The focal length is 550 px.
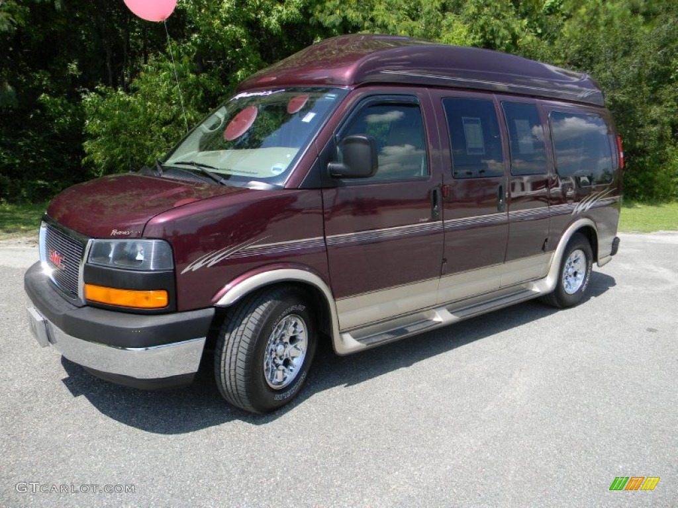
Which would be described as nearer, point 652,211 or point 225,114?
point 225,114

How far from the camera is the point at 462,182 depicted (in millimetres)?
4605

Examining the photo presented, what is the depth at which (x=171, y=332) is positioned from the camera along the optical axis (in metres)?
3.12

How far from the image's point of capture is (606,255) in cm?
665

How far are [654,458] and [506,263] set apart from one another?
7.37 feet

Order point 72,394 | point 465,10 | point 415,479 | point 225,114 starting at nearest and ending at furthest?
point 415,479 < point 72,394 < point 225,114 < point 465,10

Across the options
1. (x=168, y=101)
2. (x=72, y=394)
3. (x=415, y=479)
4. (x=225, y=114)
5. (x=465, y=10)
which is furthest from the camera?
(x=465, y=10)

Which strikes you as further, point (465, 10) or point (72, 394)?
point (465, 10)

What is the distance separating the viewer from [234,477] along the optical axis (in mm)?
3025

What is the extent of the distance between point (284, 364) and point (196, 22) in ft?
30.9

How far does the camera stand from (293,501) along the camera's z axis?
2865mm

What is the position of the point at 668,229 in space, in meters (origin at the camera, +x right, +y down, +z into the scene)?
(7.09, -0.53, 11.92)

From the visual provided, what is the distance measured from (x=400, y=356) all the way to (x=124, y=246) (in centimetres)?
254

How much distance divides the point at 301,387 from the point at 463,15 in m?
12.7

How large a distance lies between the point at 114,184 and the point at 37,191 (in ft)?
37.0

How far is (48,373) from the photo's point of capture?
13.4 feet

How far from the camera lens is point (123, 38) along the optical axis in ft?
47.7

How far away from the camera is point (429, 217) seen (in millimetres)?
4371

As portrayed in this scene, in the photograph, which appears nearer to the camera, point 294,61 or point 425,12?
point 294,61

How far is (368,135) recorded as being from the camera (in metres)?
4.02

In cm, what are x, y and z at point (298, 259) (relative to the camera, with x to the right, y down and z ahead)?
(-27, 4, 361)

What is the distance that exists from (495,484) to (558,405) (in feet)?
3.81

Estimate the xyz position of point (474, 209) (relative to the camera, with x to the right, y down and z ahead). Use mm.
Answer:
(1158, -382, 4738)
